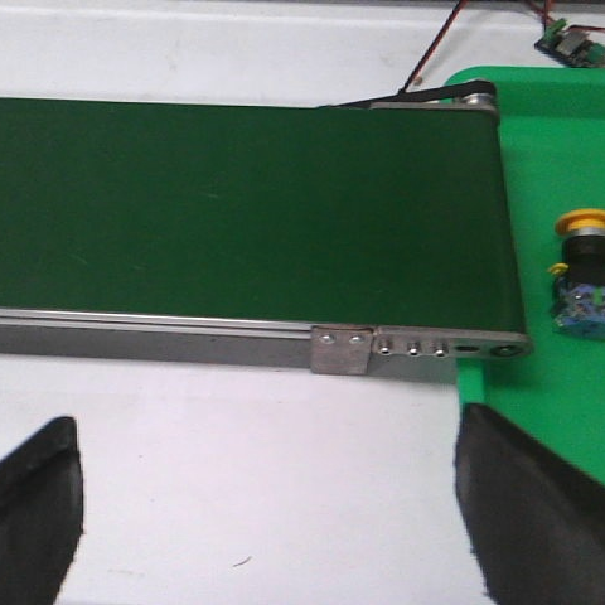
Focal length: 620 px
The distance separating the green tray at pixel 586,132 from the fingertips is 41.3 cm.
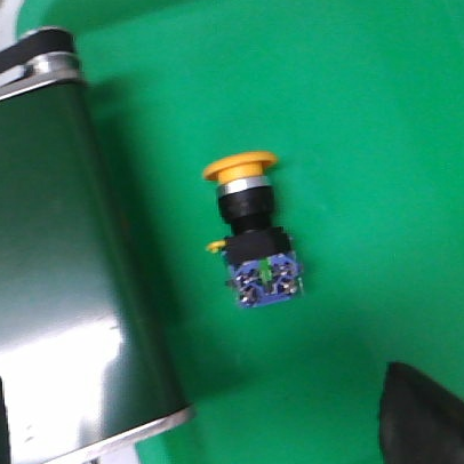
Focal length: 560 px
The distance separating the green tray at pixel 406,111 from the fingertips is 25.1 cm.
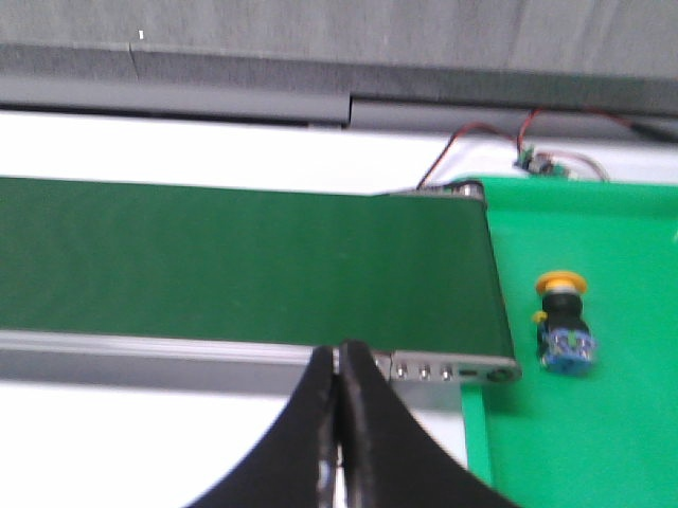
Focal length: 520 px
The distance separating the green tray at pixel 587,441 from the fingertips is 29.3 cm.
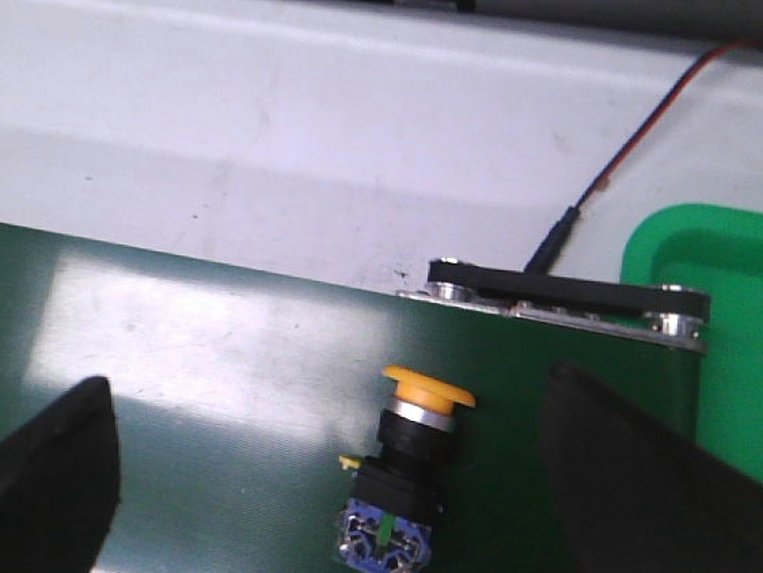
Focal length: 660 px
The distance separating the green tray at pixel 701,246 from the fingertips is 28.3 cm.
